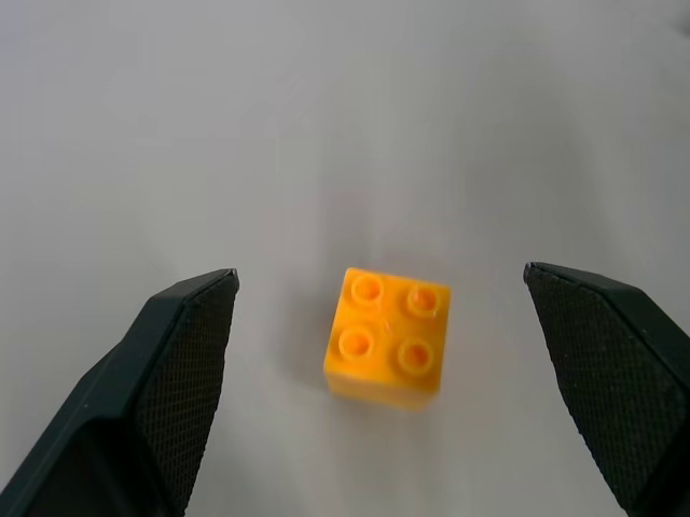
Who's closer to the camera, the spot at <346, 462> or the spot at <317, 155>?
Answer:
spot at <346, 462>
The cube @ <386, 339> is how far from the camera? I need it in inches.
Answer:
5
Any idea how far the spot at <380, 338> is from the spot at <629, 291>? I need it in inches.
Answer:
3
From where this photo was taken, how far away is the spot at <629, 291>? I need it in inches.
Answer:
3
What is the distance between the camera and the spot at <430, 320>? I need it in inches.
Answer:
5
Estimate the camera's range to the spot at <380, 338>. I need it in inches.
Answer:
5
Tell me how far into the scene the spot at <403, 316> sits, measured from the camera. I need it in inches.
Answer:
5
